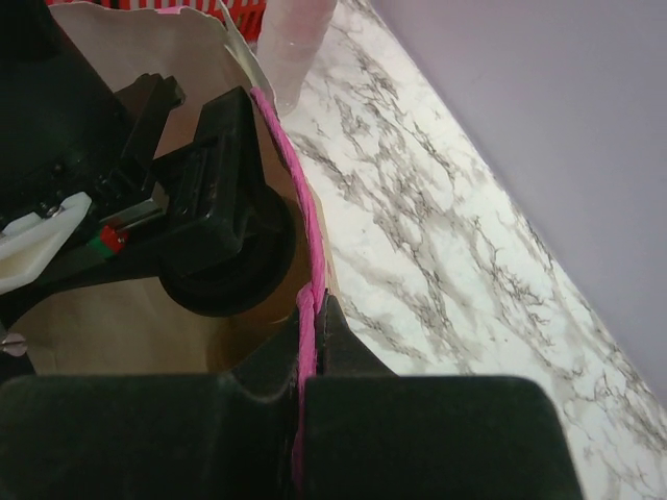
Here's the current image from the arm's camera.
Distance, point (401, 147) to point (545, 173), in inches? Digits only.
7.9
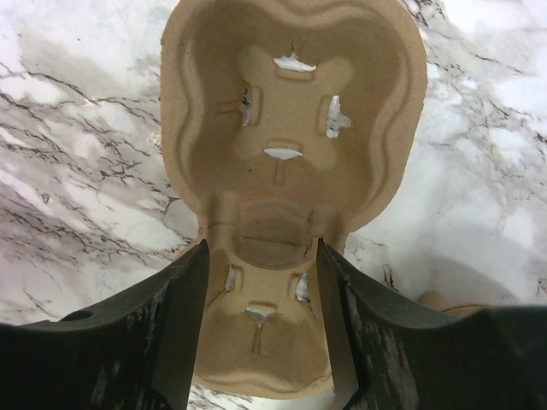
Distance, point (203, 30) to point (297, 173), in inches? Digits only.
3.1
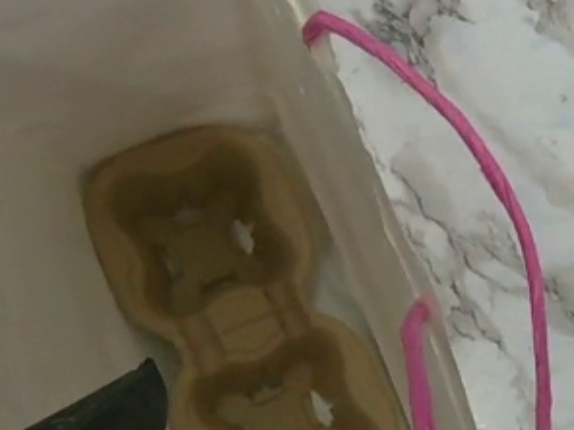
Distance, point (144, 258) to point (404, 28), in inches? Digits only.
8.2
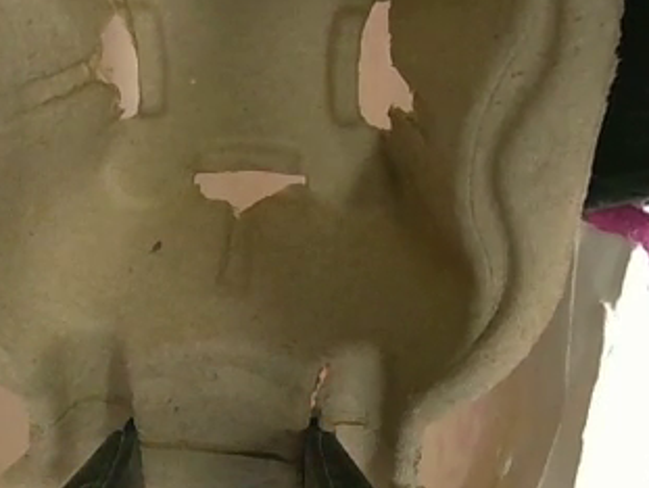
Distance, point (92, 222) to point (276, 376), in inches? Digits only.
1.7
